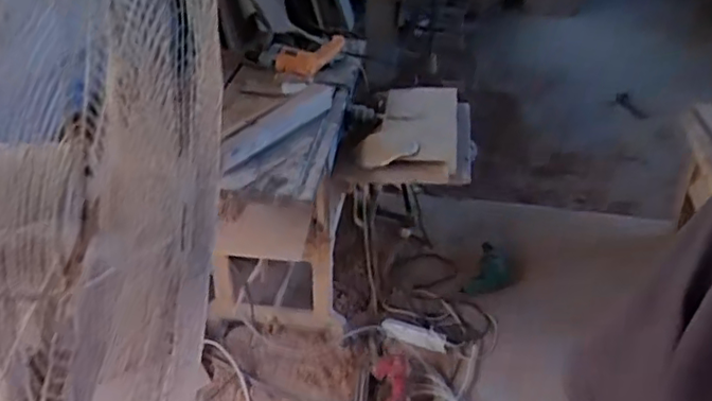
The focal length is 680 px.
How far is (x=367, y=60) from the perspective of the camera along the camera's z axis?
1.876 metres

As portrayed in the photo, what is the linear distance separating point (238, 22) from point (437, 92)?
86.8cm

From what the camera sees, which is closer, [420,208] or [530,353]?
[530,353]

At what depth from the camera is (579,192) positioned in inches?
101.43

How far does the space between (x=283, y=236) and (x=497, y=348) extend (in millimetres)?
746

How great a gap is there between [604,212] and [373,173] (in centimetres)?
123.5

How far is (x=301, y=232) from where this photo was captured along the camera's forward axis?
1.647 metres

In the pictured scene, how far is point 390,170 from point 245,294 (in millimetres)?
564

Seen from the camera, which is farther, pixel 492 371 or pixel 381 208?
pixel 381 208

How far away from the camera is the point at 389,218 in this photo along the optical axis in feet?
7.388

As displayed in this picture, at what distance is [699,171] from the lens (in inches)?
72.43

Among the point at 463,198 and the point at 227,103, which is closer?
the point at 227,103

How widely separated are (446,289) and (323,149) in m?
0.801

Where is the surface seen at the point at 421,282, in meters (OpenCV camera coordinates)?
(0.201, 0.253, 2.112)

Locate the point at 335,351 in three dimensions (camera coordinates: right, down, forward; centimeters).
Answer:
(-5.7, 41.9, 190.1)

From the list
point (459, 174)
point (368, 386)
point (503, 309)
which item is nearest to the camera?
point (459, 174)

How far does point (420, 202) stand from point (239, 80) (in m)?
0.873

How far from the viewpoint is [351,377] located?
189.7cm

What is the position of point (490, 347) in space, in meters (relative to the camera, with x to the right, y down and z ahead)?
(0.383, 0.419, 1.955)

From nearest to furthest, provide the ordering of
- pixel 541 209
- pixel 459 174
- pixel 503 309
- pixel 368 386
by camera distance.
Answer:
1. pixel 459 174
2. pixel 368 386
3. pixel 503 309
4. pixel 541 209

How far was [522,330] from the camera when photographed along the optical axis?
6.443 ft

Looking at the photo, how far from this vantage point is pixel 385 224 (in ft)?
7.376

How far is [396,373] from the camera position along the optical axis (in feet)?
5.917
